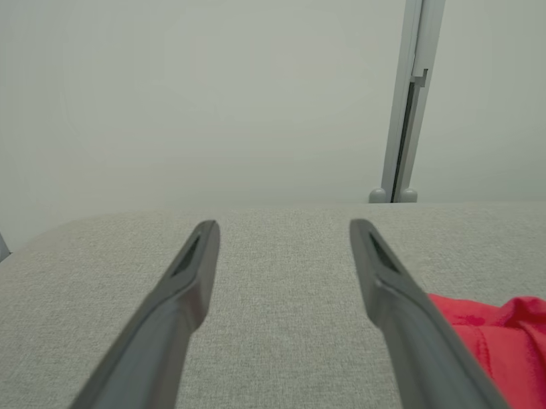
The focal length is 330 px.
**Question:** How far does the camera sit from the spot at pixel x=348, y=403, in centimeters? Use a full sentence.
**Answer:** From the lens, the spot at pixel x=348, y=403 is about 19.5cm away.

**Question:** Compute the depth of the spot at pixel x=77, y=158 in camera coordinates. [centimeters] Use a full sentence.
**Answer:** Measured from the camera, the spot at pixel x=77, y=158 is 74.7cm away.

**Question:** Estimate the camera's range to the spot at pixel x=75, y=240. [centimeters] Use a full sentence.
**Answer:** From the viewpoint of this photo, the spot at pixel x=75, y=240 is 40.2cm away.

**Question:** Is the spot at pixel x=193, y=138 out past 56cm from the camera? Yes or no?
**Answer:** yes

